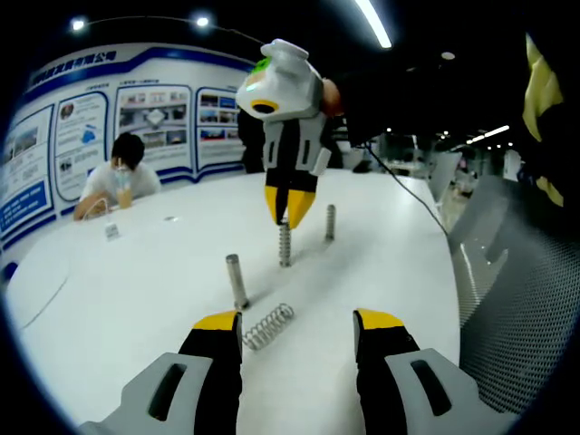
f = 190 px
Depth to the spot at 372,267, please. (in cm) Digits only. 23.9
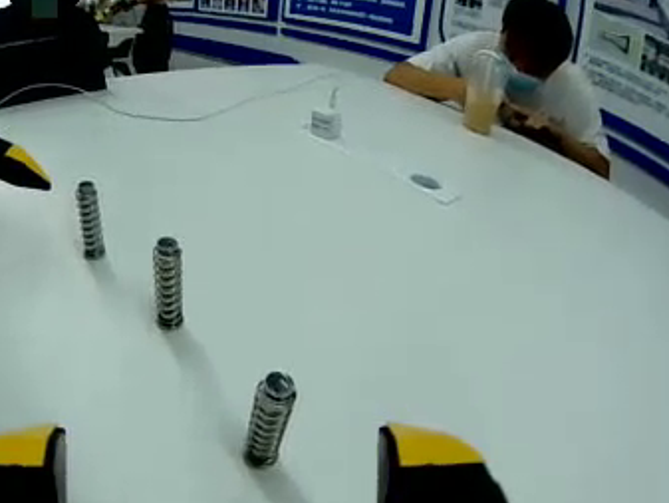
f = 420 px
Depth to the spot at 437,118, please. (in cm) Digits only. 86.4
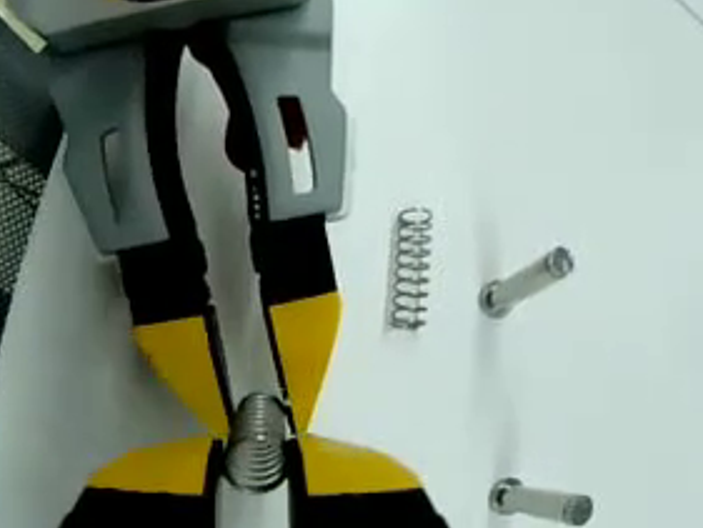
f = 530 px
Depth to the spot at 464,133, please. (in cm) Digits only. 26.4
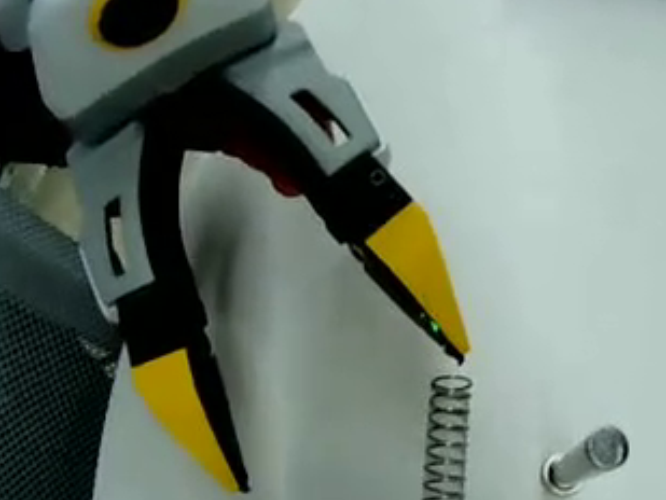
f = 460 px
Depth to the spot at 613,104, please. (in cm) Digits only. 23.8
